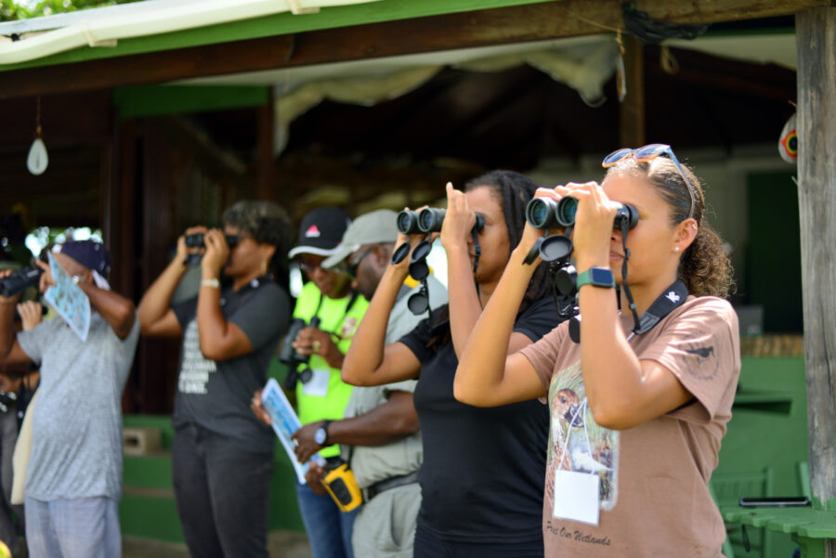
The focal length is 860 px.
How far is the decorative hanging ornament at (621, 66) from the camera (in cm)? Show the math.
Opposite edges: (620, 31), (621, 102)
Physical size: about 31.2 cm
Size in pixels = sqrt((621 - 620)^2 + (102 - 31)^2) = 71 px
Distance = focal length * physical size / size in pixels = 860 * 31.2 / 71 = 377.9 cm
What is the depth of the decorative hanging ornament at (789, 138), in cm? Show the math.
Opposite edges: (792, 114), (792, 164)
Physical size: about 16.8 cm
Size in pixels = 164 - 114 = 50 px
Distance = focal length * physical size / size in pixels = 860 * 16.8 / 50 = 289.0 cm
